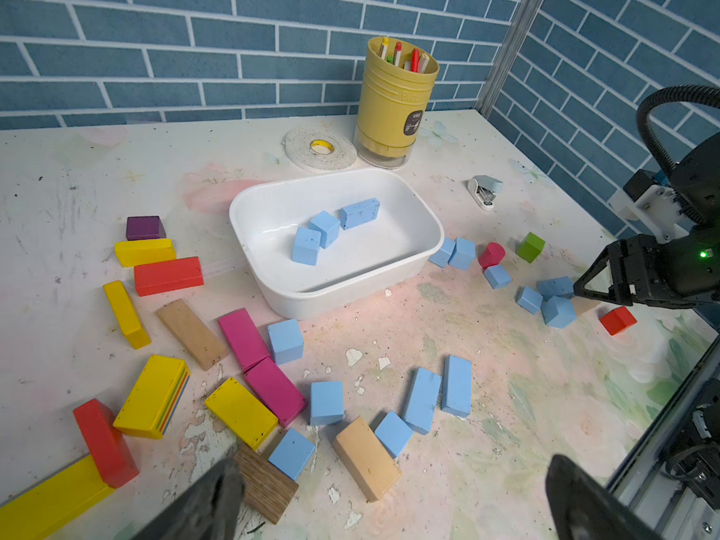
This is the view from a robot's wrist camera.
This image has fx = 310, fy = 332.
Which word wrongly describes where the magenta block near (239,328) is relative to the red block near (106,442), left or right?
=> left
With y measured upward from the image's bottom edge, is the y of the tan block near (372,467) less than the y of the magenta block near (239,328)?
=> yes
When the wrist drifts left in the image from above the tan block near (372,467), is it going toward or away from the red block near (106,442)?
=> toward
